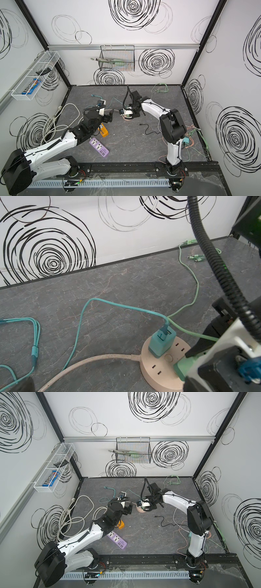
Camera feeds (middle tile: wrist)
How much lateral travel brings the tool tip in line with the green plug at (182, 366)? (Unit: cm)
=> right by 11.4 cm
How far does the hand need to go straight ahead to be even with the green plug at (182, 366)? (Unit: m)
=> 0.107 m
